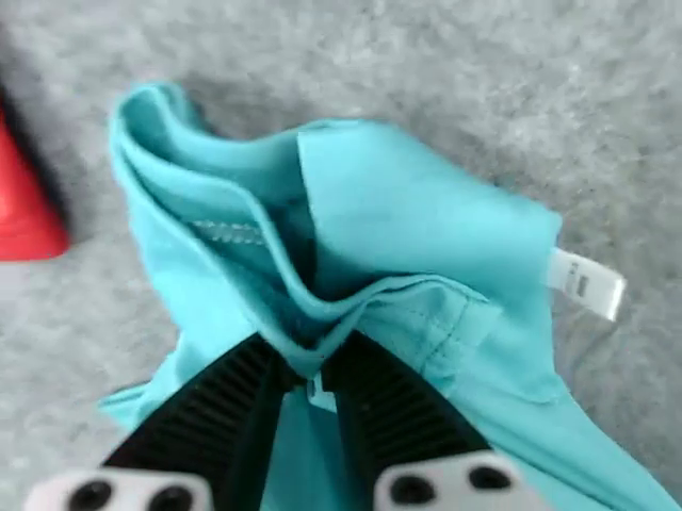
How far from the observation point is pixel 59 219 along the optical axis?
0.148 meters

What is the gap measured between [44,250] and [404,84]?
0.117 meters

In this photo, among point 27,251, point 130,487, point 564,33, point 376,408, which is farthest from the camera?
point 27,251

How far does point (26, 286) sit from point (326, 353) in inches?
4.30

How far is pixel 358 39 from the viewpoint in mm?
117

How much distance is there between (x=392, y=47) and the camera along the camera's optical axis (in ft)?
0.387

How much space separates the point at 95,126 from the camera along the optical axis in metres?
0.133

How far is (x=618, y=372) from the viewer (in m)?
0.167

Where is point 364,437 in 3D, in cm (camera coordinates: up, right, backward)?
(-3.4, 0.7, -8.7)

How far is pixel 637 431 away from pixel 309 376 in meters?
0.137

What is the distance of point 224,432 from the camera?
3.49 inches

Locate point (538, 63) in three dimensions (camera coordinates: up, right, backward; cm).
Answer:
(4.5, 5.1, -11.8)

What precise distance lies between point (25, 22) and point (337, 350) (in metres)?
0.113

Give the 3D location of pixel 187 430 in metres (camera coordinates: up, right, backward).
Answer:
(-0.033, -0.026, -0.089)

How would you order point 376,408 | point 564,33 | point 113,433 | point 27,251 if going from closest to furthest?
point 376,408, point 564,33, point 27,251, point 113,433

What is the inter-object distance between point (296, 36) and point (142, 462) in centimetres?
9.7

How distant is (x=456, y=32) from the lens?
0.115 metres

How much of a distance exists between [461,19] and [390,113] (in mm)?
27

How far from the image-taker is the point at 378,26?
116mm

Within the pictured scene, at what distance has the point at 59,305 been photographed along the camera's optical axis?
0.544 feet

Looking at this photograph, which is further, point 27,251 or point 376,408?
point 27,251

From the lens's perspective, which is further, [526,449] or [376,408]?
[526,449]

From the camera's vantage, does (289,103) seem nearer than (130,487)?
No
